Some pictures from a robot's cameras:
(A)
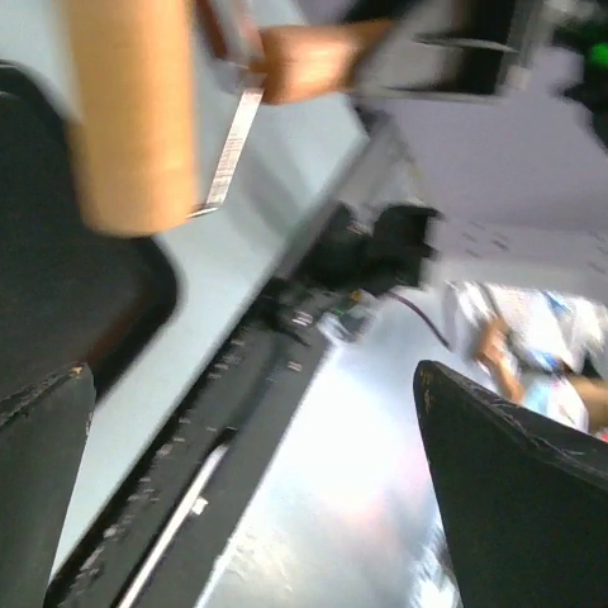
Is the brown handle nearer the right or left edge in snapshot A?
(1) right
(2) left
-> 2
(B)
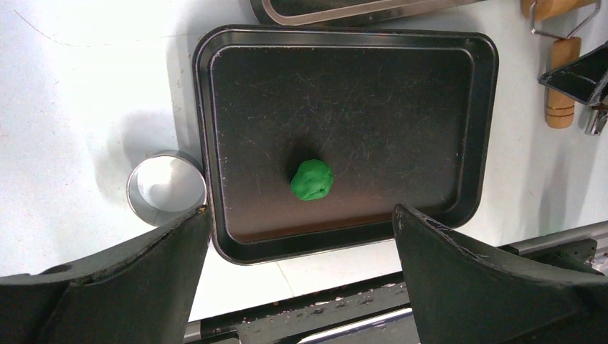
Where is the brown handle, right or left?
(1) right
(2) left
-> 1
